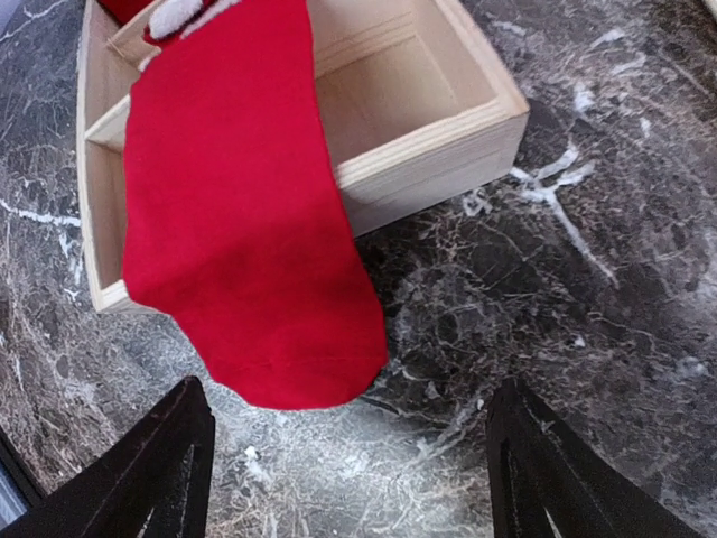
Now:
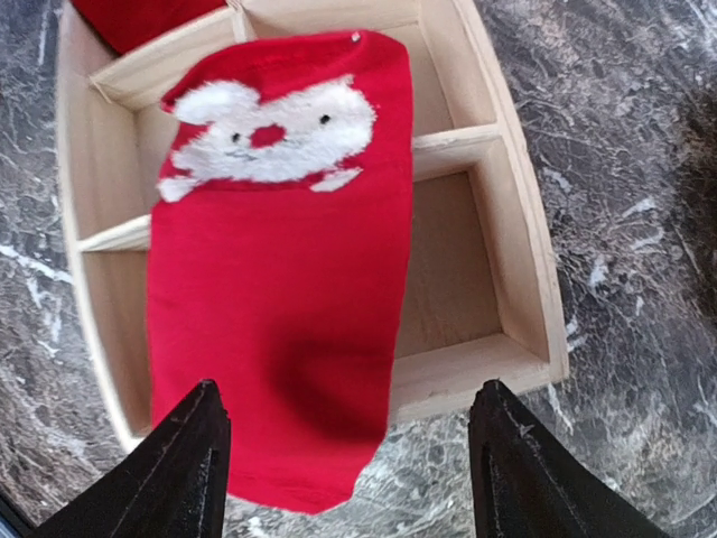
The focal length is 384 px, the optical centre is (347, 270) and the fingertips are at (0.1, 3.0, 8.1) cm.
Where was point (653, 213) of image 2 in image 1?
[626, 41]
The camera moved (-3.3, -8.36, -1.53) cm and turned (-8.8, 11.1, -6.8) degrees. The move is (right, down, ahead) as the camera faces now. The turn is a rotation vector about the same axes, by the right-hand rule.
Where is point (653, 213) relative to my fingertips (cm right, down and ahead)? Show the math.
In image 1: (626, 41)
Lens distortion: too large to triangulate
Depth by eye: about 14.6 cm
Right of the camera: about 15.1 cm
Down from the camera: about -2.8 cm
Offset = (right, down, depth) - fingertips = (15.1, -2.8, 14.6) - (0.1, 3.0, 8.1) = (15.0, -5.8, 6.5) cm
Between the fingers? no
